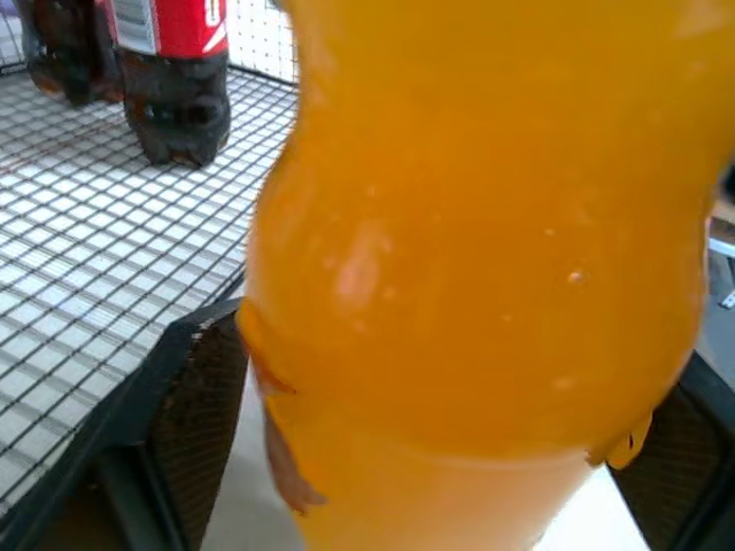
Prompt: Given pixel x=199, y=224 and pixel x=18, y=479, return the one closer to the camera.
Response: pixel x=18, y=479

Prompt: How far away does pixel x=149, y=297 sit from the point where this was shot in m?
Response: approximately 0.202 m

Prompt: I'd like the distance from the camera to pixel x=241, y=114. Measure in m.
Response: approximately 0.341 m

